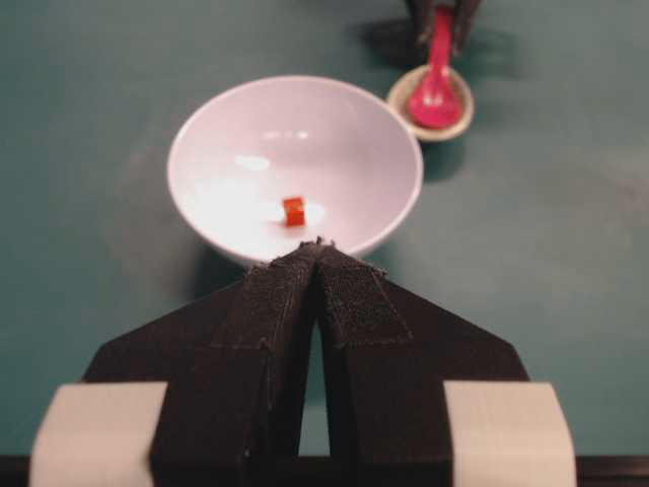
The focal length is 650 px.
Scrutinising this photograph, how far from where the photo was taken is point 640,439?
0.306 m

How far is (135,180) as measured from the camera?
39.6 cm

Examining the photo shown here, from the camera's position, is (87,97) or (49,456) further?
(87,97)

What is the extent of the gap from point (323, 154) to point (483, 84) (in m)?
0.141

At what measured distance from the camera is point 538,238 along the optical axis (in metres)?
0.375

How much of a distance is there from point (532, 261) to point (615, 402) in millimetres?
87

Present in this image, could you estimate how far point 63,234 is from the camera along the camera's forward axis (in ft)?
1.217

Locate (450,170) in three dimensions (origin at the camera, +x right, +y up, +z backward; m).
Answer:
(0.086, 0.043, -0.404)

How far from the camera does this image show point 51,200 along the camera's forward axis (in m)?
0.386

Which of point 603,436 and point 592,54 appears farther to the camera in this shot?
point 592,54

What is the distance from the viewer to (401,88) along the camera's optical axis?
0.421m

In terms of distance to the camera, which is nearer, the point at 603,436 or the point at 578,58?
the point at 603,436

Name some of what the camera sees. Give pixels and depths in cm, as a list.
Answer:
- bowl [305, 142]: 39.1 cm
- block [295, 210]: 35.8 cm

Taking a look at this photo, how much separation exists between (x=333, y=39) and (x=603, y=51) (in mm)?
201

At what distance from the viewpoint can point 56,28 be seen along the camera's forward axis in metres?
0.482

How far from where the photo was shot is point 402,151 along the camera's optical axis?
1.137ft

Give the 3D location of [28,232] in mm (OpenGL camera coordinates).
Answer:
(-164, 4, -372)

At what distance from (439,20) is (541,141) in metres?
0.104
